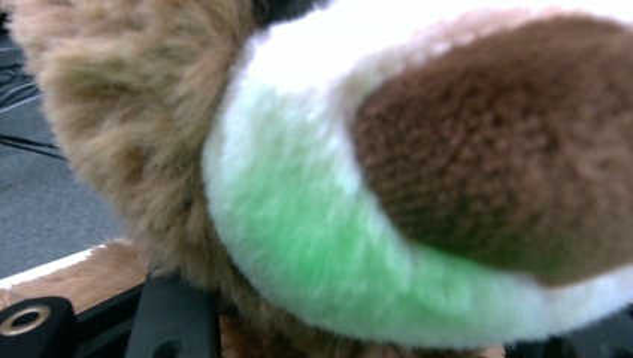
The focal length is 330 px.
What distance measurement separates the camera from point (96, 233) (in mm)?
1093

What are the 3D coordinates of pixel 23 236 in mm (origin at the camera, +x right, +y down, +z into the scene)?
(-963, 188, 1056)

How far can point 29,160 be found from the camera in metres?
1.27

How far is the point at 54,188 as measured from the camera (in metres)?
1.20

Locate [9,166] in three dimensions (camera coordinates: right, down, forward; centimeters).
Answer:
(-118.6, -5.0, 124.4)

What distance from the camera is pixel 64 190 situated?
1197mm

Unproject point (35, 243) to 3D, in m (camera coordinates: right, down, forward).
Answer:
(-0.913, 0.210, 1.043)

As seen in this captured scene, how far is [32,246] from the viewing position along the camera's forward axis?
103.5cm

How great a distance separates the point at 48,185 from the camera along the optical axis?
3.943ft

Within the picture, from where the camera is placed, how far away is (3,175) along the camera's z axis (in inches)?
47.73

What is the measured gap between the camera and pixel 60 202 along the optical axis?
115.8cm

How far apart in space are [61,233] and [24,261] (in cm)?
12.0

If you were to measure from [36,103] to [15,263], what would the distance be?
90.3cm

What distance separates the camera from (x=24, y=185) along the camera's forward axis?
1.19m
